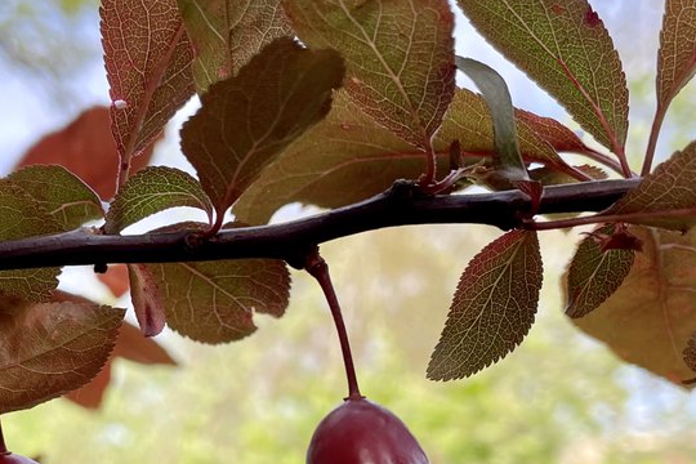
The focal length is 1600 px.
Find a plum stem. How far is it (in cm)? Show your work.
Position in the image: (338, 316)
Edge pixels: (315, 250), (357, 397)
Apparent size = sqrt((357 - 315)**2 + (397 - 250)**2) = 153 px
Actual size ~ 1.5 cm
Depth = focal length * actual size / apparent size = 1600 * 1.5 / 153 = 15.7 cm
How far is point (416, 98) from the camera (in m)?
0.157
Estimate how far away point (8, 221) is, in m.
0.159
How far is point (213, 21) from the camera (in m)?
0.155
